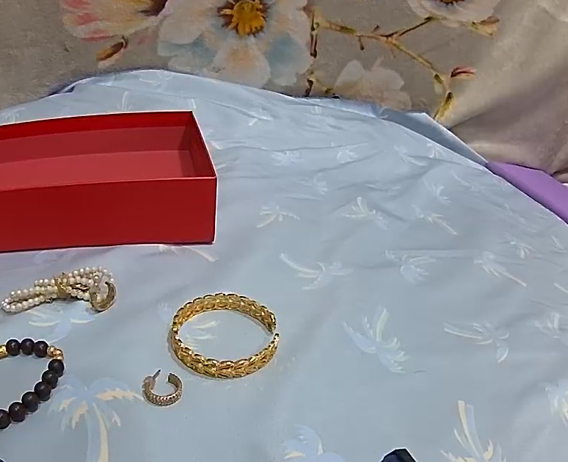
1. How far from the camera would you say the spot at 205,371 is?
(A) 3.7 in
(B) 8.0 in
(B) 8.0 in
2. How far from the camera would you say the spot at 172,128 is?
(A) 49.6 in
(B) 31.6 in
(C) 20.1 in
(C) 20.1 in
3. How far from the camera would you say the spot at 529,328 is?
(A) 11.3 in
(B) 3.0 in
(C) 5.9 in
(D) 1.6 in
(A) 11.3 in
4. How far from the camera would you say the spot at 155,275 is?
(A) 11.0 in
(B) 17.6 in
(A) 11.0 in
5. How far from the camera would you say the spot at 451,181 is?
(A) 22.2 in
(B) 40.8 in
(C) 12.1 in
(A) 22.2 in
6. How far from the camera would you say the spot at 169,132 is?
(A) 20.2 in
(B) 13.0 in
(A) 20.2 in
